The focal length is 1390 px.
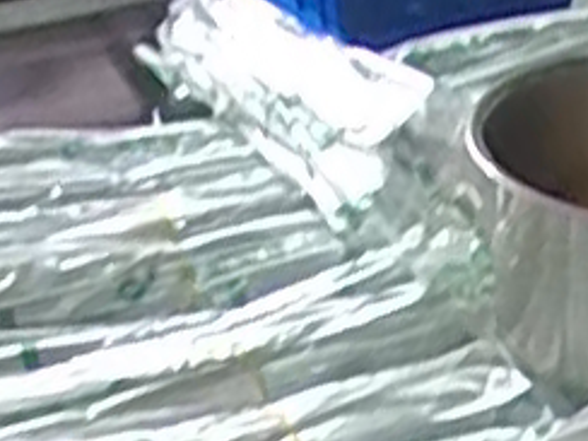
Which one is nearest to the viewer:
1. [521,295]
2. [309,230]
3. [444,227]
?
[521,295]

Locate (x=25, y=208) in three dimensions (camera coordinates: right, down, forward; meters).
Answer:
(-0.119, -0.005, 0.623)

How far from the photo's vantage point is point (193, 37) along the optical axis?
0.72 metres

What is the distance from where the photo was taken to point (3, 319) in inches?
21.41

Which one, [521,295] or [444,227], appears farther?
[444,227]

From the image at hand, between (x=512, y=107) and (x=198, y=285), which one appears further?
(x=198, y=285)

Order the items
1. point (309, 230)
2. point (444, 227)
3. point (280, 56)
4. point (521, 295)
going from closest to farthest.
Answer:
point (521, 295) < point (444, 227) < point (309, 230) < point (280, 56)

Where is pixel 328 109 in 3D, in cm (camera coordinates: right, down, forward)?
(1.5, -4.9, 60.9)

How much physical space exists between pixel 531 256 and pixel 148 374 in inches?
5.40

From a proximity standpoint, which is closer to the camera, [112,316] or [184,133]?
[112,316]

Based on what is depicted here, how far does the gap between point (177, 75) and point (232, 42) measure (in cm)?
6.1

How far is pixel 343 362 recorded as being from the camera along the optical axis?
482mm

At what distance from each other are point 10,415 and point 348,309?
123 millimetres

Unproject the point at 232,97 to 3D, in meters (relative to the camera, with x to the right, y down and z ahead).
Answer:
(-0.030, -0.060, 0.679)

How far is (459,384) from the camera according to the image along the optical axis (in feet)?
1.52

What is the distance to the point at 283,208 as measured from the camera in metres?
0.60

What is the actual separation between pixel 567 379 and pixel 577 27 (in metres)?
0.35

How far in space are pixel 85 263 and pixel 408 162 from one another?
139mm

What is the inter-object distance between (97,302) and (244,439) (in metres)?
0.13

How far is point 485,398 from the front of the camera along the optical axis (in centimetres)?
45.8

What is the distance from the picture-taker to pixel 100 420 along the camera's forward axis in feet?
1.52

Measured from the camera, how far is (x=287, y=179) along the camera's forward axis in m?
0.61

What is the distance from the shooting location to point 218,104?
0.69 m
